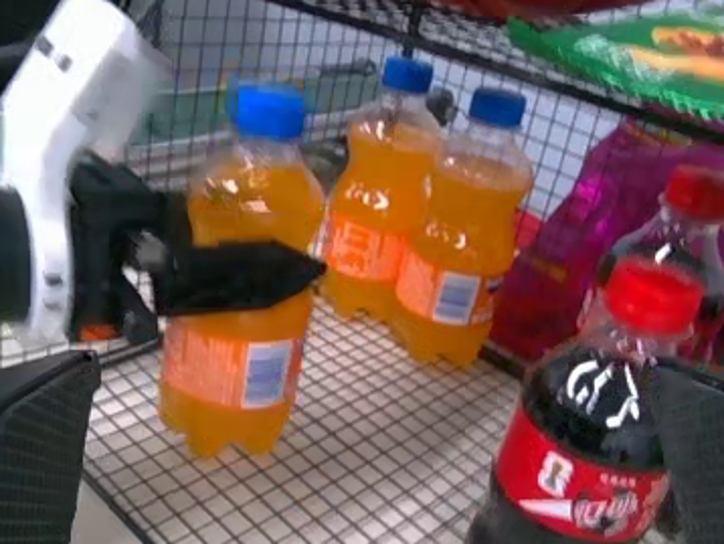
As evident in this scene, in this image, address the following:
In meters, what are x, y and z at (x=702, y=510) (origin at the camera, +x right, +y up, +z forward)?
(0.038, -0.027, 0.090)

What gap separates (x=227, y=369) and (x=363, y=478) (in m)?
0.096

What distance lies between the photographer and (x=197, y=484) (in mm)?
353

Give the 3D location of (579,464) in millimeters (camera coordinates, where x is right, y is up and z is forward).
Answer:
(74, -66, 277)

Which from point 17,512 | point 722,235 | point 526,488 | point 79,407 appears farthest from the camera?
point 722,235

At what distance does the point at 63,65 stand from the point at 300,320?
5.73 inches

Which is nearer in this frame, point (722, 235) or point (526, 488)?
point (526, 488)

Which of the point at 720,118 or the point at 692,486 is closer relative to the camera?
the point at 692,486

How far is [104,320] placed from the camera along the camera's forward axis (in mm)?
273

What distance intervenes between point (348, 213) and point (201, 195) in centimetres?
18.3

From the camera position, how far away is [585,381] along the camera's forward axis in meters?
0.277

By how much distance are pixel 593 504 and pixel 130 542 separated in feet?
0.597

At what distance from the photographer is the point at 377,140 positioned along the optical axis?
0.476m

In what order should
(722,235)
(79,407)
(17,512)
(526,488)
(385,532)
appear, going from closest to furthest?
1. (17,512)
2. (79,407)
3. (526,488)
4. (385,532)
5. (722,235)

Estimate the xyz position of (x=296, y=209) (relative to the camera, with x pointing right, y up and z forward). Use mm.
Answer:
(-27, 25, 321)

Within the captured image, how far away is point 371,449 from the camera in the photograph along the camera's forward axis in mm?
402

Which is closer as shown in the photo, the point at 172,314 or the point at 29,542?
the point at 29,542

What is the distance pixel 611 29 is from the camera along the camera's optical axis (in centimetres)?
27.4

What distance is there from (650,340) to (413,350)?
8.51 inches

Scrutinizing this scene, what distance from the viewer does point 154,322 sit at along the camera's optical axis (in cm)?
29.8

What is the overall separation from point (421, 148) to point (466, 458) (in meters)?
0.180

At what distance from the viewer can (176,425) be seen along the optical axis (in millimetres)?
361

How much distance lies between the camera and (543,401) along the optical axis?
28.5 cm
